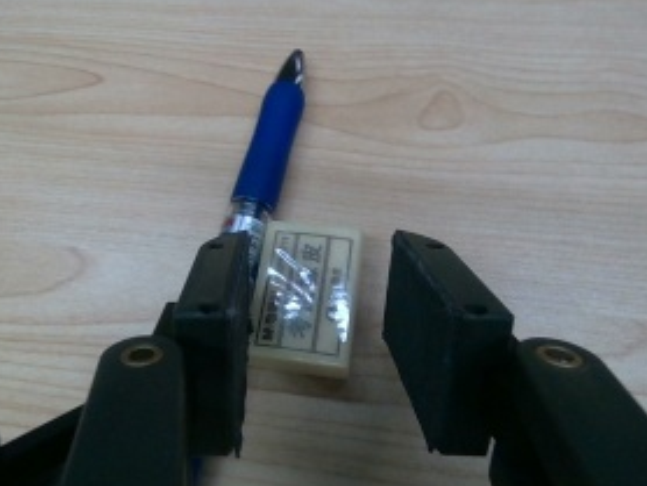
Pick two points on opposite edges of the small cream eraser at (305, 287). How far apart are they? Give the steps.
Actual size ≈ 3.2 cm
Edge pixels: (298, 369), (312, 226)
Size in pixels = √((312 - 298)² + (369 - 226)²) = 144 px
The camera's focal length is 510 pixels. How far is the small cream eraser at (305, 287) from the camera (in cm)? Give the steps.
Depth = focal length × actual size / size in pixels = 510 × 3.2 / 144 = 11.3 cm
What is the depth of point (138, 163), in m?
0.14
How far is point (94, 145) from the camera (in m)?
0.15
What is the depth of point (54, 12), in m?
0.18
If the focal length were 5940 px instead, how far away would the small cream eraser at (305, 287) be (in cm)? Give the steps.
Depth = focal length × actual size / size in pixels = 5940 × 3.2 / 144 = 132.0 cm
